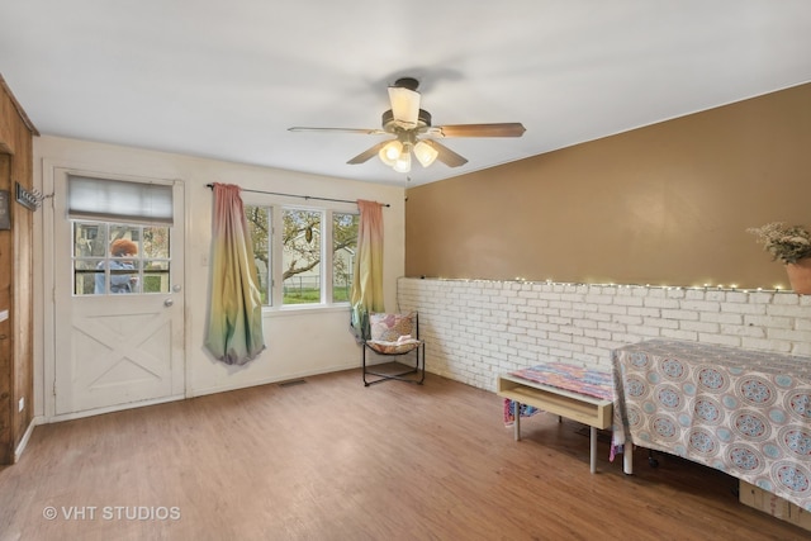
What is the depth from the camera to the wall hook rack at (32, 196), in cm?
291.2
